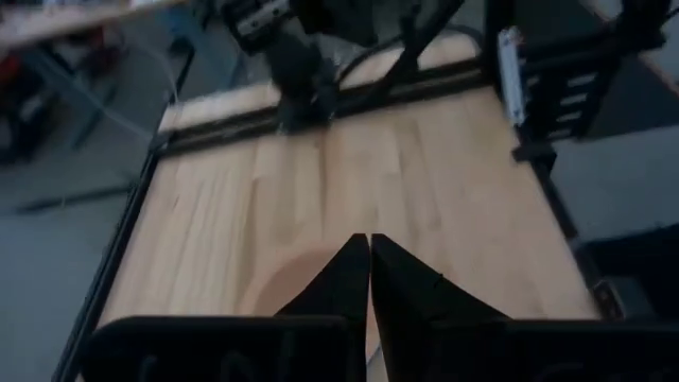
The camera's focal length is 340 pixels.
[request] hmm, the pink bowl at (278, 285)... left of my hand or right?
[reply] left
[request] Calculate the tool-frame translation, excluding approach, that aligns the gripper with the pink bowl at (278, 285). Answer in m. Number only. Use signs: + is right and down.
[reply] (-0.095, 0.211)
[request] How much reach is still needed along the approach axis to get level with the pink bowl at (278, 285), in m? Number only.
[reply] 0.286
